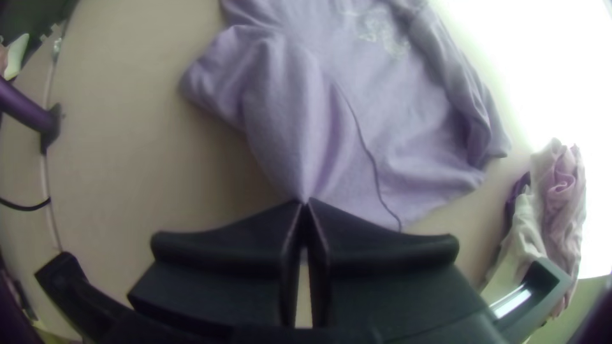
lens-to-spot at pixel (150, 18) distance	17.7 centimeters
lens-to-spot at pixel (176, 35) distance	17.7 centimeters
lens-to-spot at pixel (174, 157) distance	14.9 centimeters
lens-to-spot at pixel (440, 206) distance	17.8 centimeters
